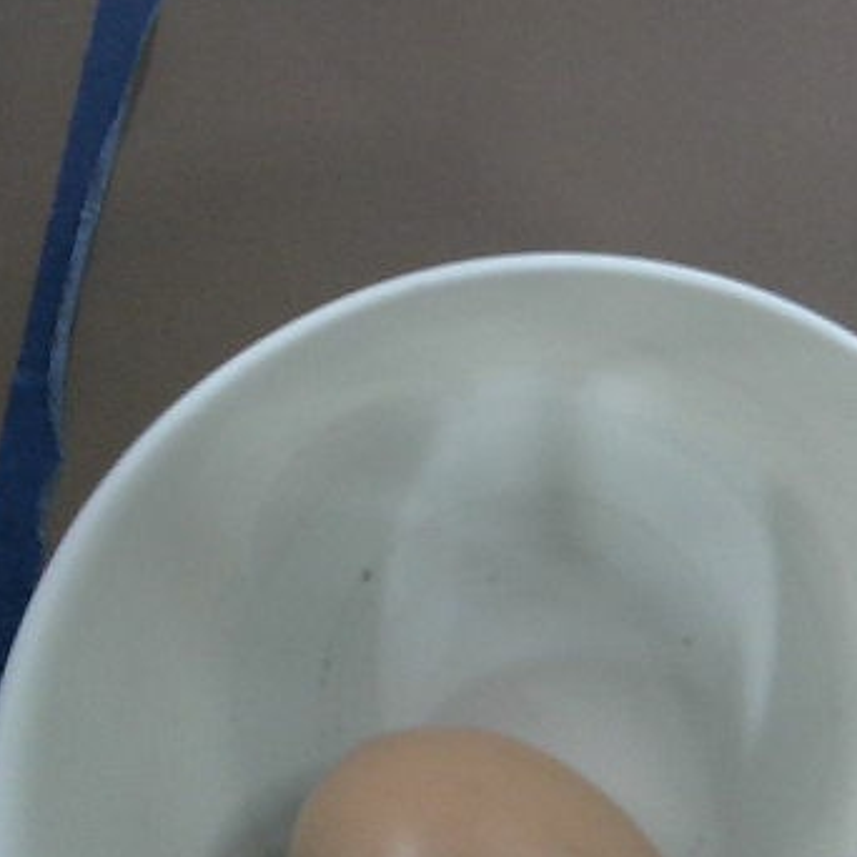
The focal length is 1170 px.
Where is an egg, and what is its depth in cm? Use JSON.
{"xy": [464, 808], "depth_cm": 15.7}
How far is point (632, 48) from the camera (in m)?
0.193
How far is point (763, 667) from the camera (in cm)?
17.5
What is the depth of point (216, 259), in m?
0.182
